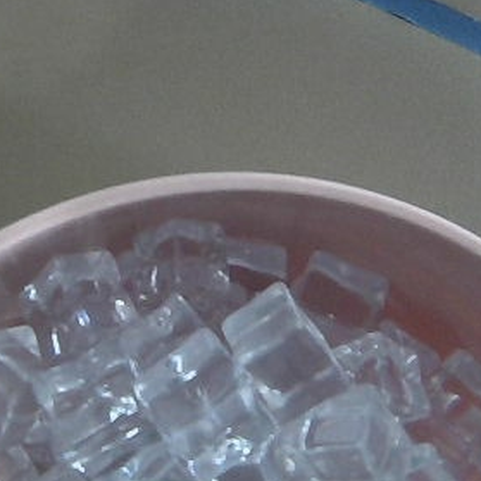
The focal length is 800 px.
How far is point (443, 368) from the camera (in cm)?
21.5
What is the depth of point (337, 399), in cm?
19.0
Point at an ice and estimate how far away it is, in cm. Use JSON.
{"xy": [276, 342], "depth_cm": 19.3}
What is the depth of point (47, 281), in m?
0.206
